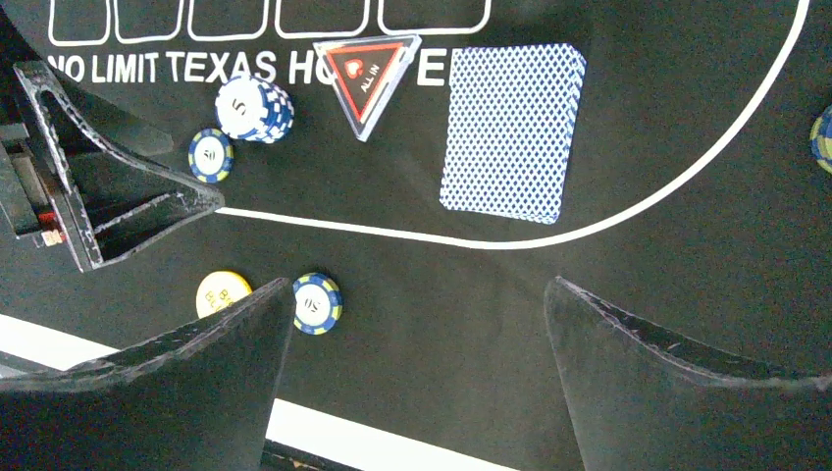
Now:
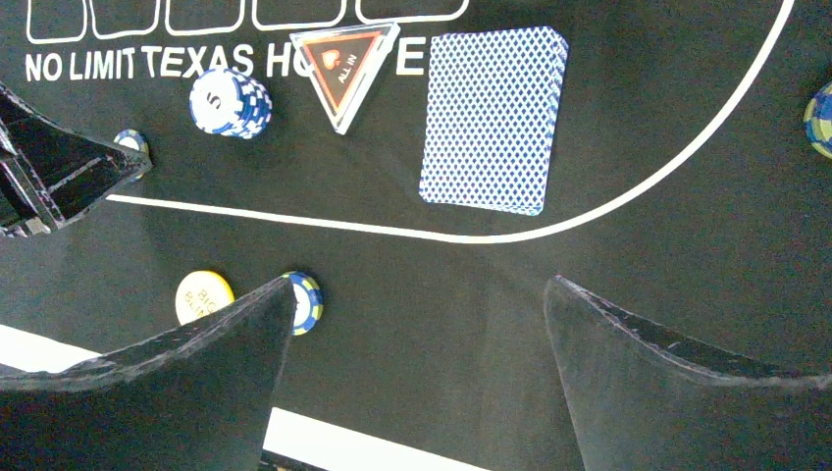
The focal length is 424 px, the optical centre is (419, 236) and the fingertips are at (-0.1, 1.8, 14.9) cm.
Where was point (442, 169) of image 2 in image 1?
[462, 178]
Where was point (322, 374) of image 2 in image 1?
[340, 372]
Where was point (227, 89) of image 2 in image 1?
[252, 96]
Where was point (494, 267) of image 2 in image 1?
[509, 272]
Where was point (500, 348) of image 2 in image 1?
[515, 349]
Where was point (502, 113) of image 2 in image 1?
[522, 125]
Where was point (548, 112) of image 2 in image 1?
[566, 125]
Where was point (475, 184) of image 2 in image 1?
[494, 193]
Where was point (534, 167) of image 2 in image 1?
[551, 178]
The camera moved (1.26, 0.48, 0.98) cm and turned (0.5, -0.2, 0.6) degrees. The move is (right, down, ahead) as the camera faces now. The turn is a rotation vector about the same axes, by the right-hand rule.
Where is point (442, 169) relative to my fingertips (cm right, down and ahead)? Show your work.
Same point in image 1: (462, 178)
Lens distortion: small
Corrected for the turn = (462, 178) rotated by (-0.5, 0.2, -0.6) degrees = (463, 181)
Shift in x = 463 - 442 = 21 px
Pixels from centre = 463 - 419 = 44 px
Depth = (focal length * move right - pixels from centre * move ahead) / shift = (424 * 1.26 - 44 * 0.98) / 21 = (534.24 - 43.12) / 21 = 491.12 / 21 = 23.4 cm
Right of the camera = (x - centre x) * depth / focal length = (442 - 419) * 23.4 / 424 = 1.3 cm
Down from the camera = (y - centre y) * depth / focal length = (169 - 236) * 23.4 / 424 = -3.7 cm
From the fingertips = (right, down, depth) - fingertips = (1.3, -3.7, 23.4) - (-0.1, 1.8, 14.9) = (1.4, -5.5, 8.5) cm
Between the fingers? no
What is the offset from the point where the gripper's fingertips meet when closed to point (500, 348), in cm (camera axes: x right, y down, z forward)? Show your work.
Same point in image 1: (515, 349)
Lens distortion: small
Corrected for the turn = (515, 349) rotated by (-0.5, 0.2, -0.6) degrees = (518, 352)
Shift in x = 518 - 500 = 18 px
Pixels from centre = 518 - 419 = 99 px
Depth = (focal length * move right - pixels from centre * move ahead) / shift = (424 * 1.26 - 99 * 0.98) / 18 = (534.24 - 97.02) / 18 = 437.22 / 18 = 24.3 cm
Right of the camera = (x - centre x) * depth / focal length = (500 - 419) * 24.3 / 424 = 4.6 cm
Down from the camera = (y - centre y) * depth / focal length = (348 - 236) * 24.3 / 424 = 6.4 cm
From the fingertips = (right, down, depth) - fingertips = (4.6, 6.4, 24.3) - (-0.1, 1.8, 14.9) = (4.7, 4.6, 9.4) cm
Between the fingers? no
